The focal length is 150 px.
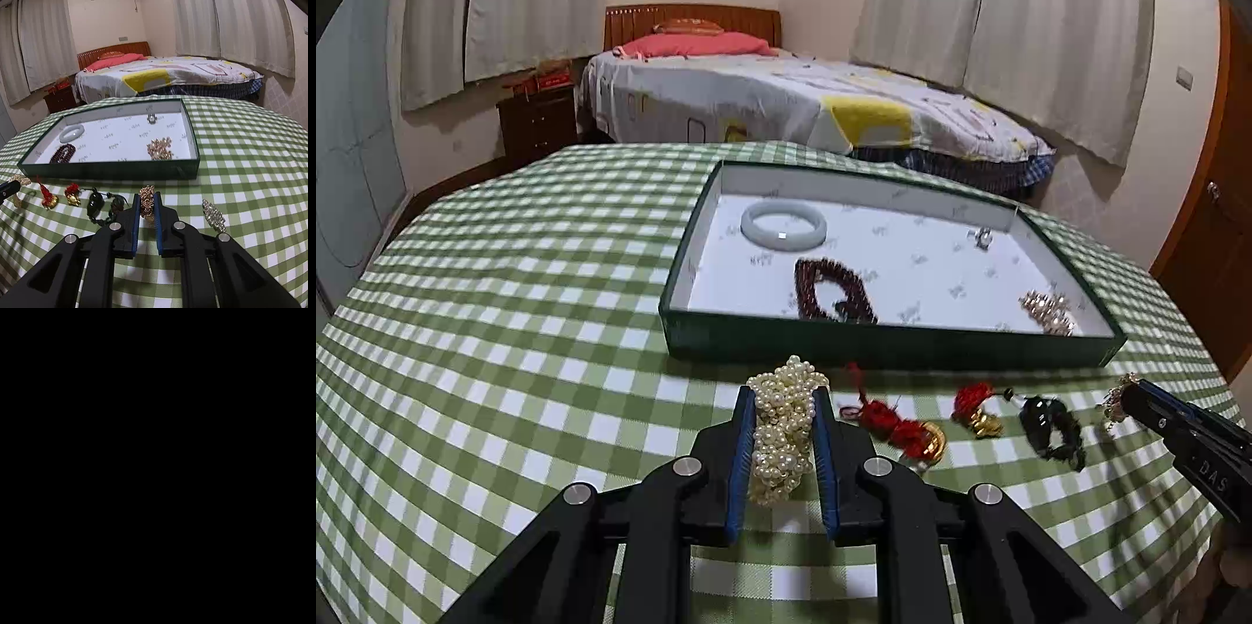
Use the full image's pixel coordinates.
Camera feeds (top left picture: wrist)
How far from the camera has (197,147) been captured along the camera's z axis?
173mm

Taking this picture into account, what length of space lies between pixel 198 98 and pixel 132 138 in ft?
1.077

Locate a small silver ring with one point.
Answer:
(151, 118)

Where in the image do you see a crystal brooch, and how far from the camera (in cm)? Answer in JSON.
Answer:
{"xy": [214, 215], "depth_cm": 13.4}

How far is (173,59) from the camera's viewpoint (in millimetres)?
1427

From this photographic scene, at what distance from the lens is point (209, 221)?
0.132m

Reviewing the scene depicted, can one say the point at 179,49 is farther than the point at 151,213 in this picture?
Yes

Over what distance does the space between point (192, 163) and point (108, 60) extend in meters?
2.237

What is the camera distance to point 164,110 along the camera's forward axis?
33.2 cm

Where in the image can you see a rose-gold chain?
(159, 147)

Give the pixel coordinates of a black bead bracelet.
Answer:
(101, 207)

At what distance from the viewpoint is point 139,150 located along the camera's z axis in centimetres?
23.5

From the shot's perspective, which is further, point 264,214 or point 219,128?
point 219,128

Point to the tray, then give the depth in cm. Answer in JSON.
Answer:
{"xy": [112, 170], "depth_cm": 17.7}

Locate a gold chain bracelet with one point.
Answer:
(147, 203)

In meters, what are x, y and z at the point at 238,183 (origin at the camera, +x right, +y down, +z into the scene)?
(0.111, 0.037, 0.164)

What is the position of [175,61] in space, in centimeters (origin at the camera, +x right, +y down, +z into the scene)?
(18.9, -77.6, 103.7)

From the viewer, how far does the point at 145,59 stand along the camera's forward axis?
194.6cm

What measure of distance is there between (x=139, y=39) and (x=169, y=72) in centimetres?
249.5

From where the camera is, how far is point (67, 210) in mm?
156

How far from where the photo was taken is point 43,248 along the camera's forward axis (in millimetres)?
109

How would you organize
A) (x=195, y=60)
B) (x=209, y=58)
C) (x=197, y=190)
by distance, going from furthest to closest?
(x=209, y=58) > (x=195, y=60) > (x=197, y=190)

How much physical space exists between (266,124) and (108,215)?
1.275 ft
